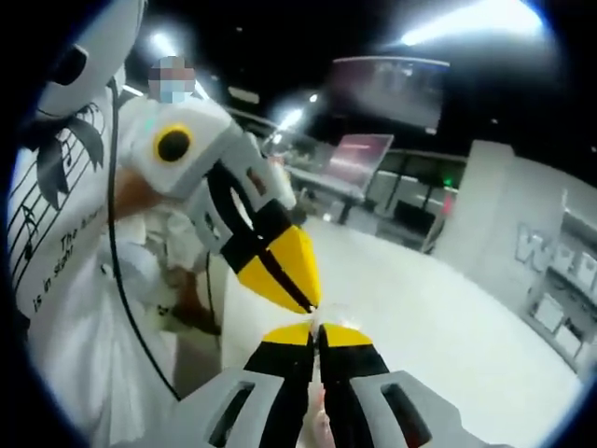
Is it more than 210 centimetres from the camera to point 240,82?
Yep.
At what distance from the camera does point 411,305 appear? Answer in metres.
Approximately 0.294 metres.
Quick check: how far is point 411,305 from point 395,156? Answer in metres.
Approximately 4.133 metres.
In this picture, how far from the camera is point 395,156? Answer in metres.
Approximately 3.700 metres.
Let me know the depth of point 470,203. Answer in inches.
Approximately 80.3 inches.
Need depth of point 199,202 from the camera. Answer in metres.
Approximately 0.131 metres.
